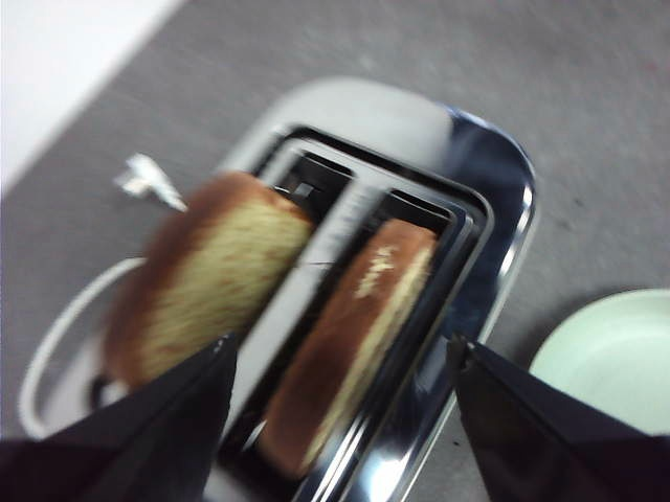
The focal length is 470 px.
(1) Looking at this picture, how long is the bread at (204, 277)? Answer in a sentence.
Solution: It comes to about 105 millimeters.
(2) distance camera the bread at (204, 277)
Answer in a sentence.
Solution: Its depth is about 206 millimeters.
